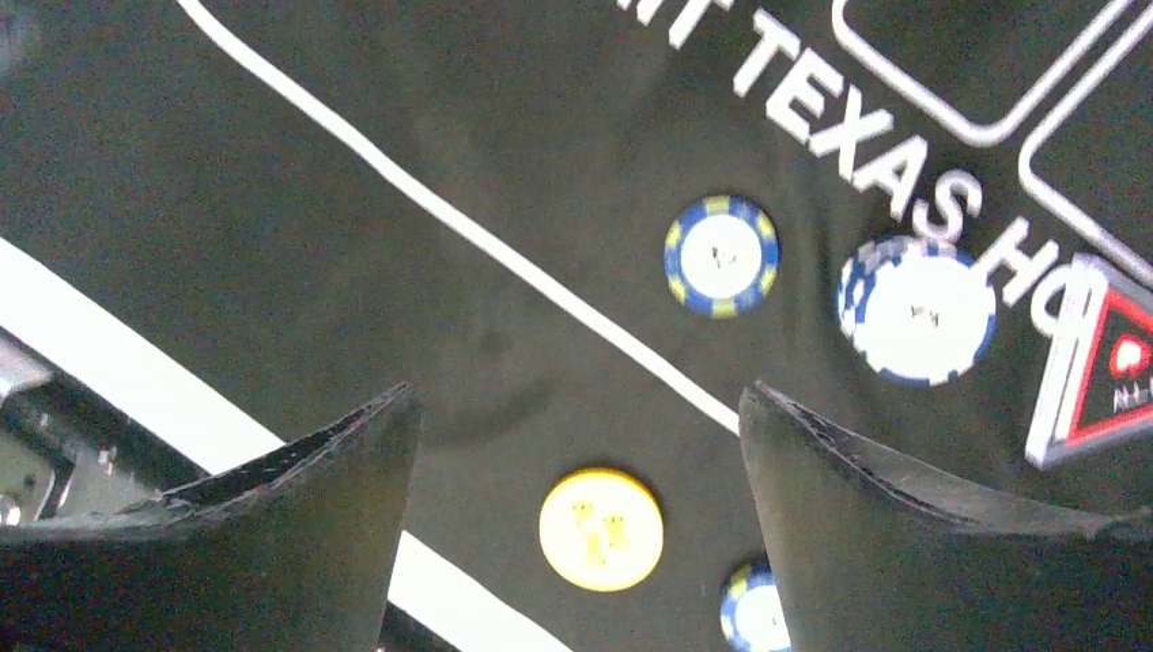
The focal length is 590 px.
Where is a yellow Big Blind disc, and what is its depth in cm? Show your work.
Position in the image: (603, 526)
Opposite edges: (540, 530), (662, 530)
Span in pixels = 662 - 540 = 122 px
Physical span ≈ 5.0 cm
Depth = focal length * physical span / span in pixels = 590 * 5.0 / 122 = 24.2 cm
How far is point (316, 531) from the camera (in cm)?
9.2
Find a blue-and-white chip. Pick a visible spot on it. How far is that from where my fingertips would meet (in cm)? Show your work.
Where the fingertips would meet: pixel (578, 397), depth ≈ 14.9 cm
Blue-and-white chip: pixel (922, 313), depth ≈ 17.7 cm
Forward = object depth - fingertip depth = 17.7 - 14.9 = 2.8 cm
Right of the fingertips ≈ 10.5 cm
Down from the fingertips ≈ -2.2 cm
Total distance = sqrt(forward^2 + right^2 + down^2) = sqrt(2.8^2 + 10.5^2 + (-2.2)^2) = 11.1 cm
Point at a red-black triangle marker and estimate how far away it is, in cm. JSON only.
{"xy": [1095, 401], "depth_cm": 19.6}
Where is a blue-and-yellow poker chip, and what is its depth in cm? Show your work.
Position in the image: (722, 250)
Opposite edges: (721, 196), (721, 318)
Span in pixels = 318 - 196 = 122 px
Physical span ≈ 4.3 cm
Depth = focal length * physical span / span in pixels = 590 * 4.3 / 122 = 20.8 cm
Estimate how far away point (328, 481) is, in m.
0.096
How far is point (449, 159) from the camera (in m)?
0.216
